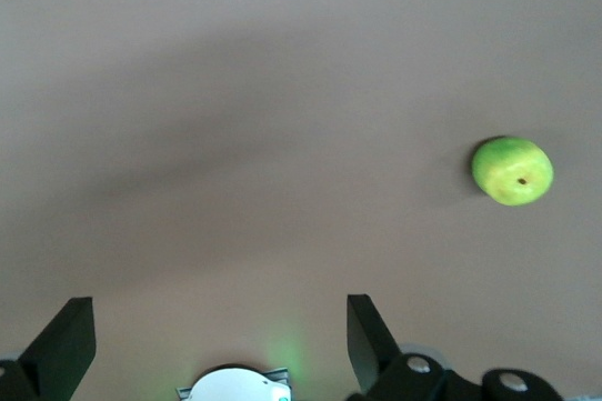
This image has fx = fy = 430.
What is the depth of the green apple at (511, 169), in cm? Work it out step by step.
Actual span: about 7.8 cm
Edges: (488, 193), (536, 145)
Span in pixels = sqrt((536 - 488)^2 + (193 - 145)^2) = 68 px
Distance = focal length * actual span / span in pixels = 430 * 7.8 / 68 = 49.3 cm
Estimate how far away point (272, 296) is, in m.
0.638
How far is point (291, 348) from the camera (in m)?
0.677
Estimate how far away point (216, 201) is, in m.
0.579
